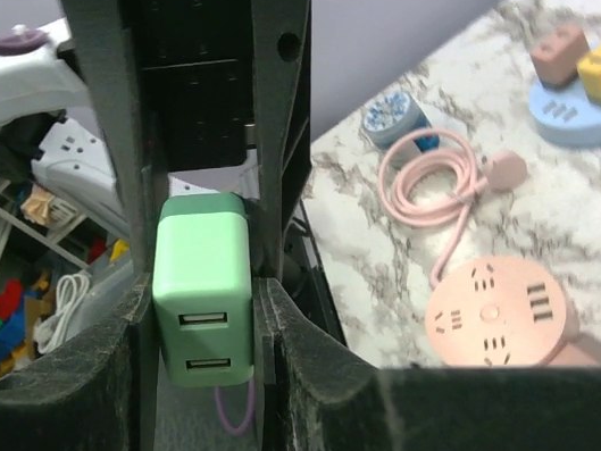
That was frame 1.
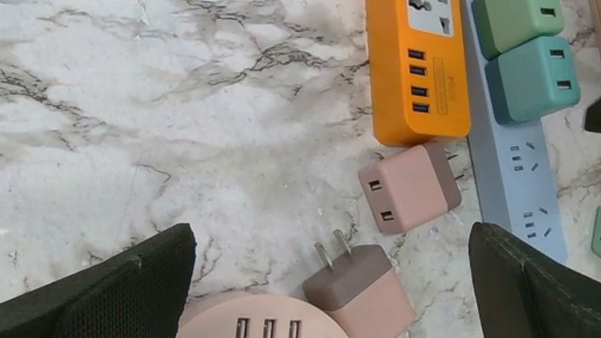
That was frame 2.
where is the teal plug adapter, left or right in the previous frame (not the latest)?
left

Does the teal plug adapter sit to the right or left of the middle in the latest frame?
right

